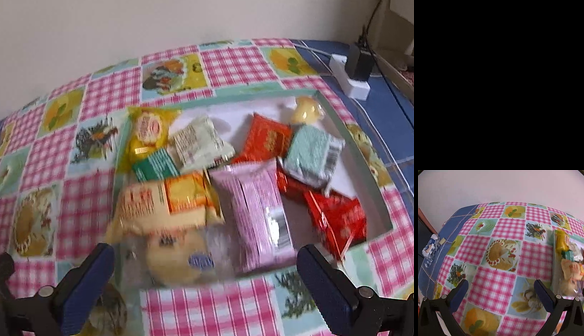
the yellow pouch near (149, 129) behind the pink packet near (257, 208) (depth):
64mm
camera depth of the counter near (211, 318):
169mm
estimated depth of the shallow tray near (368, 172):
207mm
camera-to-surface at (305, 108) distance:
259mm
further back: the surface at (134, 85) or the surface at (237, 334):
The surface at (134, 85)
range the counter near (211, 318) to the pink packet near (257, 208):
113mm
